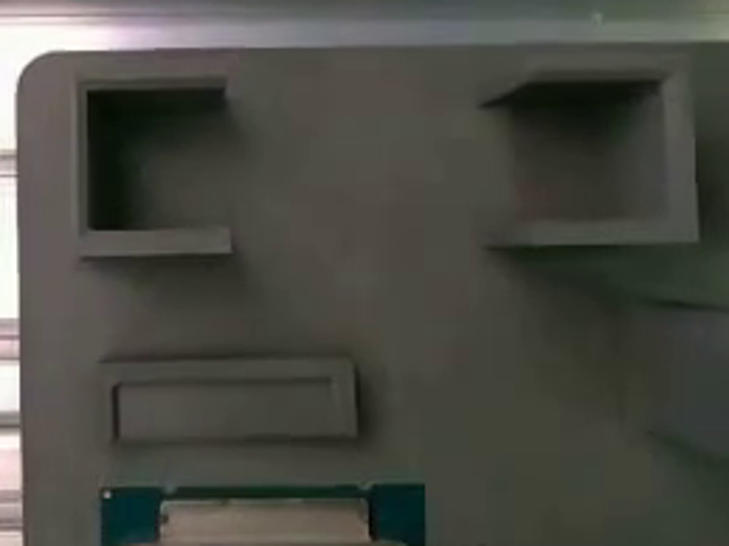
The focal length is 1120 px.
The distance from the camera to the point at [409, 522] is 6.5in.
The depth at the point at [52, 125] is 9.8in.
The point at [539, 77] has a depth from the camera of 9.1in.
The picture puts the point at [246, 226] at a depth of 10.2in.
Taking depth into account, the point at [451, 381] and the point at [246, 226] are 2.3in apart.
The distance between the camera and the point at [451, 381] comes out to 10.5in.
